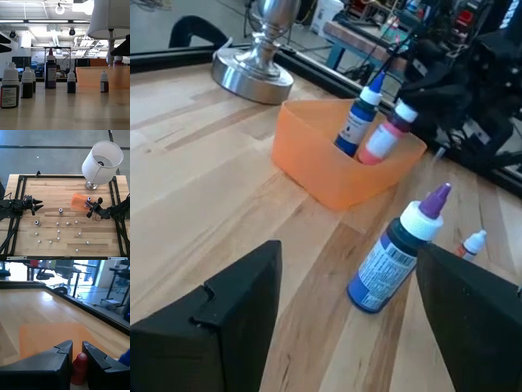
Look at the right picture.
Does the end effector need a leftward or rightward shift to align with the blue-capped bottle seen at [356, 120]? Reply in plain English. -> From the hand's current position, the blue-capped bottle seen at [356, 120] is to the right.
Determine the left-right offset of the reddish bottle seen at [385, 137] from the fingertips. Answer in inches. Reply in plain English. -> Laterally, the reddish bottle seen at [385, 137] lies away from the gripper tips by 2.7 inches right.
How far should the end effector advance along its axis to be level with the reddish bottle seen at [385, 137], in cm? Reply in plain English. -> For the fingertips to be even with the reddish bottle seen at [385, 137], the arm must advance 35.9 centimetres.
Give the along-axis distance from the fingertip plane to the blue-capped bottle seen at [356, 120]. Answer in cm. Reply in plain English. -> In the pointing direction, the distance still to close between the jaws and the blue-capped bottle seen at [356, 120] is 38.0 centimetres.
